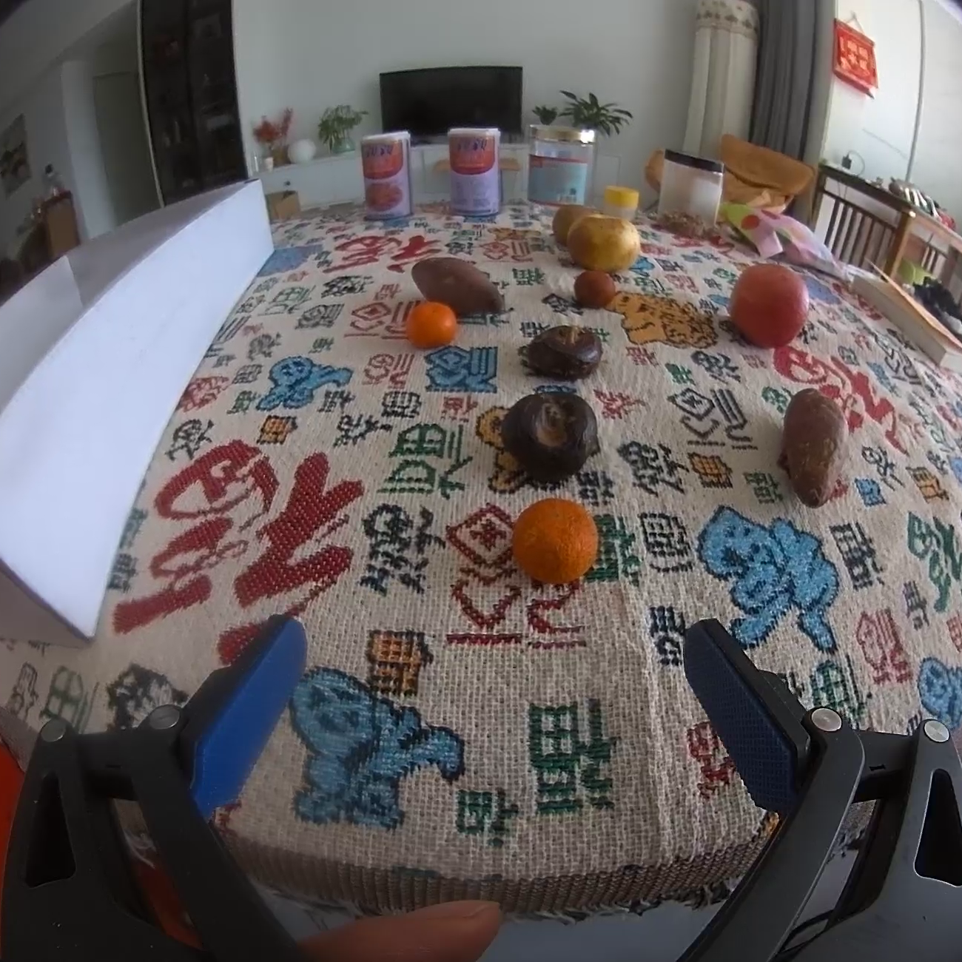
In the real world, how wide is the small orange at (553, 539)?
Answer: 3.0 cm
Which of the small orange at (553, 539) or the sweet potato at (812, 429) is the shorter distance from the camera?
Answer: the small orange
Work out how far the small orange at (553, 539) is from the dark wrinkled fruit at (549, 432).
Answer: 5.5 cm
